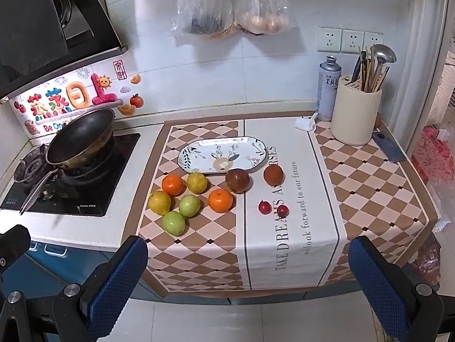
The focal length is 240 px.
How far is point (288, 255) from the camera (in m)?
0.560
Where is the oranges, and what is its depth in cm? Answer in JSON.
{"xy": [220, 200], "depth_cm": 59.6}
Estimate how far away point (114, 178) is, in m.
0.722
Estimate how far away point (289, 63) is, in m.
0.791
